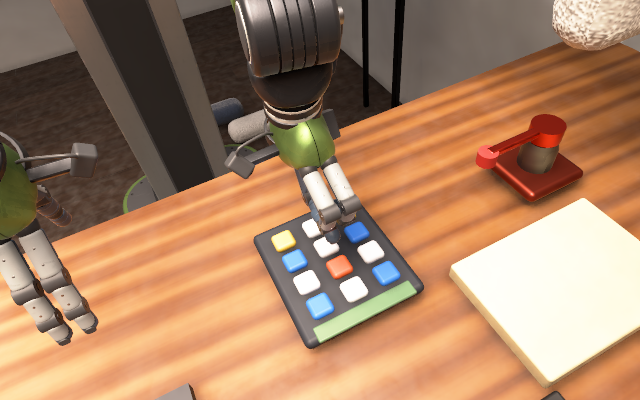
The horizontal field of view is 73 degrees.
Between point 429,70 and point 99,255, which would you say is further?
point 429,70

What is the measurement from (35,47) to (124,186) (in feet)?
4.59

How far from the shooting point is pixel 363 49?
71.67 inches

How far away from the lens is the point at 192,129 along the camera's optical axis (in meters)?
1.25

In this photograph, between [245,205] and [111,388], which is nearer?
[111,388]

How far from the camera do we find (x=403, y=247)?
58.7cm

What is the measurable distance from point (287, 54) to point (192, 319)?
357 mm

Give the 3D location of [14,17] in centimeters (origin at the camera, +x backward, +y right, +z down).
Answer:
(-241.7, -169.3, -101.2)

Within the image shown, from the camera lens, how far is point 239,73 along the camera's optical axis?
233.2 centimetres

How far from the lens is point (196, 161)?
52.30 inches

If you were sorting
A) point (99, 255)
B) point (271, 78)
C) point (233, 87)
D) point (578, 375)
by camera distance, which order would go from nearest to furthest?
point (271, 78) < point (578, 375) < point (99, 255) < point (233, 87)

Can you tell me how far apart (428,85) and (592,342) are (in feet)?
4.82

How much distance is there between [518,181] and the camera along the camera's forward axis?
0.61 m

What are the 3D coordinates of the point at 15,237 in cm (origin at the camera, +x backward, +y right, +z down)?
(-168.9, -117.9, 14.5)

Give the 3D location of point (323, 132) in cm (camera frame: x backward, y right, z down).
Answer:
(-42.9, 0.3, -6.6)

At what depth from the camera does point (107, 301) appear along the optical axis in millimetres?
572

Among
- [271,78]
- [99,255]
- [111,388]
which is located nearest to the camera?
[271,78]

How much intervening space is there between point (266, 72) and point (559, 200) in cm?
47.5

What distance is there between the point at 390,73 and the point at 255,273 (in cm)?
164.7

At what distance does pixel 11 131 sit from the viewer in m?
2.16

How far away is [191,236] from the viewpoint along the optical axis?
0.63 meters

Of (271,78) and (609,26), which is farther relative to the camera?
(609,26)

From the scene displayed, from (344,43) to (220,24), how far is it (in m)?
0.89
